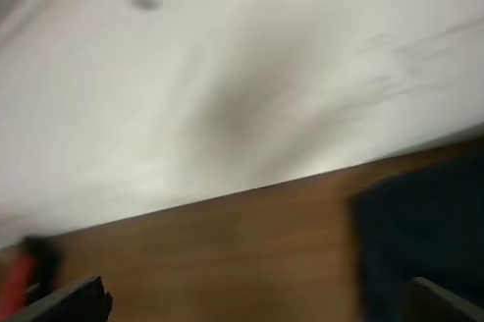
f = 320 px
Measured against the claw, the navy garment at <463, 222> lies right.
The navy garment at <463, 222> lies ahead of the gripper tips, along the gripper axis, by 0.177 m.
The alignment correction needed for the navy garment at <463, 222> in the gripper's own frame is 0.192 m right and 0.089 m down.
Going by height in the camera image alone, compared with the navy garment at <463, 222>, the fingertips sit lower.
